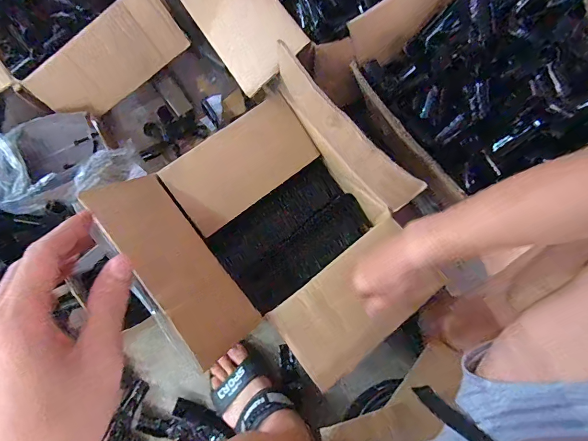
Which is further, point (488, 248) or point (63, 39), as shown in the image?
point (63, 39)

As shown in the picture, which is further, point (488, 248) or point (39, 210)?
point (39, 210)

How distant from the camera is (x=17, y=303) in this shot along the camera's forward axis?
0.178 m

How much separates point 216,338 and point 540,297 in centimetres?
42.7

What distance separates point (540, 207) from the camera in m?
0.358

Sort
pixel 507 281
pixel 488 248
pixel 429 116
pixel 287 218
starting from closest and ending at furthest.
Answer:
pixel 488 248, pixel 507 281, pixel 429 116, pixel 287 218

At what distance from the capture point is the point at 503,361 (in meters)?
0.464

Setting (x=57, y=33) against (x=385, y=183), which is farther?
(x=57, y=33)

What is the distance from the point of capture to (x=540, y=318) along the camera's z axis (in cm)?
43.7

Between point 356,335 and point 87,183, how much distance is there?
0.545 metres

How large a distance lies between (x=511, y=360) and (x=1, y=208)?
80.3 centimetres

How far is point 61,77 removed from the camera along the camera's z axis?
70.2cm

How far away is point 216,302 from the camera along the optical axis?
58.9cm

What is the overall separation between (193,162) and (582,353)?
55.8 cm

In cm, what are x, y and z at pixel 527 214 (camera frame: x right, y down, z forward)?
(21.2, -0.5, 36.6)

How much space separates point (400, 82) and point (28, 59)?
67.8cm

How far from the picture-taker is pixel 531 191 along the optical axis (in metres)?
0.365

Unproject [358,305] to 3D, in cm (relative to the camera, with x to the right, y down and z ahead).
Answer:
(9.7, 13.1, 59.0)

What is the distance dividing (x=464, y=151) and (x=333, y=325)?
35.0 centimetres

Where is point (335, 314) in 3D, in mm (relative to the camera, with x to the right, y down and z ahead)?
(61, 144, 585)

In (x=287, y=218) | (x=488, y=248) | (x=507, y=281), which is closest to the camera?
(x=488, y=248)

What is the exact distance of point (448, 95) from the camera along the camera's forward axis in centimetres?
60.5

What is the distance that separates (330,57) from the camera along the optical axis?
0.635m
